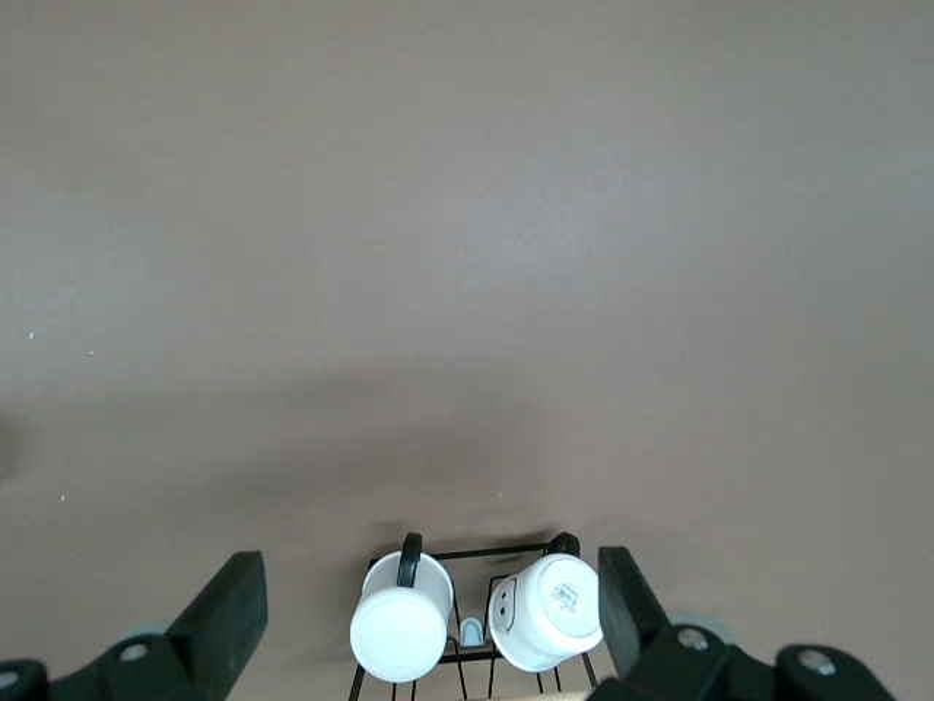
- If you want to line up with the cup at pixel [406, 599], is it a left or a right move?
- Should be left.
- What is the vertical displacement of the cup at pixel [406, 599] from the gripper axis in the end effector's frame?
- Approximately 20.1 centimetres down.
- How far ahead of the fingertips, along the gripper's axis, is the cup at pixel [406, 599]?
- Close to 32.2 centimetres.
